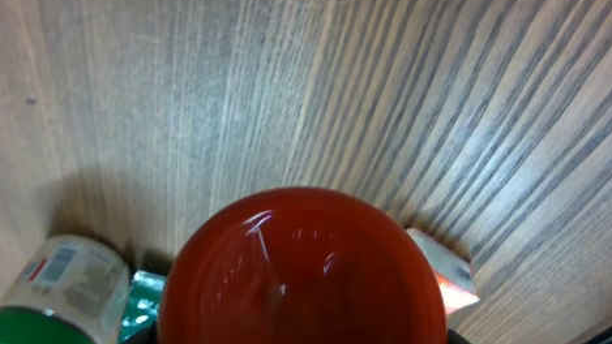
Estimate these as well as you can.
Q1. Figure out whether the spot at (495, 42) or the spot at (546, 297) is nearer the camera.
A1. spot at (495, 42)

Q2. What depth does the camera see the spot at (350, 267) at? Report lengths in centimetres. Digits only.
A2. 8.6

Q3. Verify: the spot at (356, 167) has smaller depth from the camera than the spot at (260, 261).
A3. No.

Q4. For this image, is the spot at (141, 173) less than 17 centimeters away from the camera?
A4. No.

